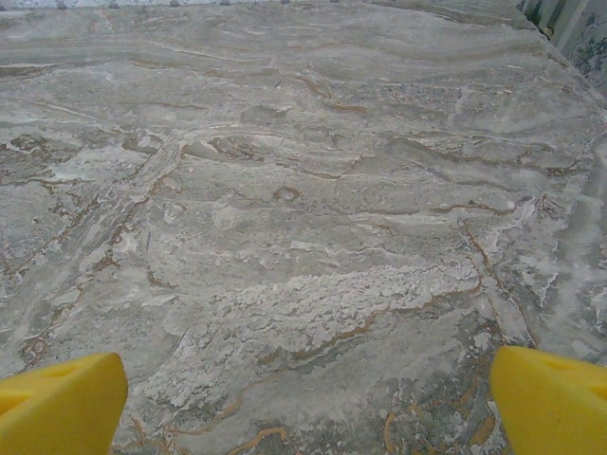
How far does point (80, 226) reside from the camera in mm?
196

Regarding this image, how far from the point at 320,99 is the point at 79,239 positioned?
179mm

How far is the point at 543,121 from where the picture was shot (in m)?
0.251

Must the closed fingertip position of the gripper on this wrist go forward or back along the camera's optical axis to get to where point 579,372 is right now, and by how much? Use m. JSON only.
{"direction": "back", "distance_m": 0.019}

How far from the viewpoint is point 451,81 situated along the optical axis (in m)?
0.282

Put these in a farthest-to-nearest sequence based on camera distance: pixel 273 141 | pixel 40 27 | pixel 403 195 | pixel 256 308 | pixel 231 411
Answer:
1. pixel 40 27
2. pixel 273 141
3. pixel 403 195
4. pixel 256 308
5. pixel 231 411

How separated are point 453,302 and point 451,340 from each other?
0.061ft

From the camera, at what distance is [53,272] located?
17.8cm

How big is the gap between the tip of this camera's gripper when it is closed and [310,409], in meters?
0.058

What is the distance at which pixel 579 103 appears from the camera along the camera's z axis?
26.4cm

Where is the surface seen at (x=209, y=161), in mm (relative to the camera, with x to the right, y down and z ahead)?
(-59, -41, 227)

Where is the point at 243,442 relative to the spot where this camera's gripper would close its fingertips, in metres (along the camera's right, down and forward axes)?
(-0.023, 0.042, 0.040)

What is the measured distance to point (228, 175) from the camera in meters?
0.219

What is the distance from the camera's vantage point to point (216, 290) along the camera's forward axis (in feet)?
0.563

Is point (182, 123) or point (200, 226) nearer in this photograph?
point (200, 226)

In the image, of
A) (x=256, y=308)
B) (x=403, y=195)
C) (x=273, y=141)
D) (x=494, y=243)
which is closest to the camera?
(x=256, y=308)

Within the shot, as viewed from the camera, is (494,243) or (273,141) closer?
(494,243)

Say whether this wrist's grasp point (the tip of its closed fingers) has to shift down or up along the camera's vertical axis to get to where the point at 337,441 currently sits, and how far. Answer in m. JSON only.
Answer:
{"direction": "down", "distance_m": 0.042}

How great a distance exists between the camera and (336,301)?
168 millimetres

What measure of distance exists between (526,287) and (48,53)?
15.44 inches

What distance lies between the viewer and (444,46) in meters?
0.317

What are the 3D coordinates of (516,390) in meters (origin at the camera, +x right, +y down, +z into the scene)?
(0.049, 0.038, 0.085)

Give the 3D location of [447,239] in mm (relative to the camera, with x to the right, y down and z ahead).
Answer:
(73, 6, 189)

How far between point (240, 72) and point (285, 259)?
18.1 centimetres

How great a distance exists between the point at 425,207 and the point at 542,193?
0.228 ft

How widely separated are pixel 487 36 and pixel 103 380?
0.384 metres

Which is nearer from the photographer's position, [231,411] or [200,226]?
[231,411]
